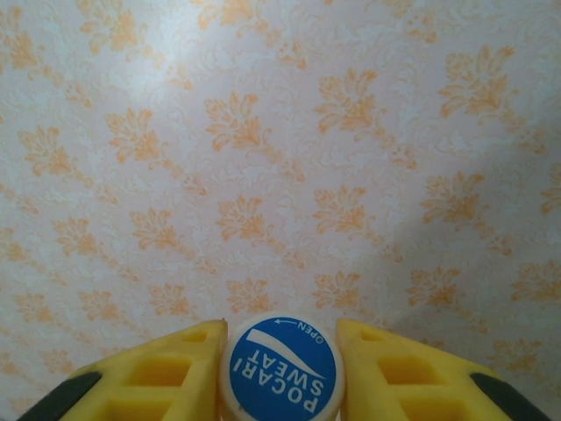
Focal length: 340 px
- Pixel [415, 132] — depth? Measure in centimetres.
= 27.1
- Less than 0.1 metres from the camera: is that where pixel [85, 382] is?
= yep
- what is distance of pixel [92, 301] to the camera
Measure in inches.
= 15.9
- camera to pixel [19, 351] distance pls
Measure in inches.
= 18.3
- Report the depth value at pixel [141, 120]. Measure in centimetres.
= 29.7
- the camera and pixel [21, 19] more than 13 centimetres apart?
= yep
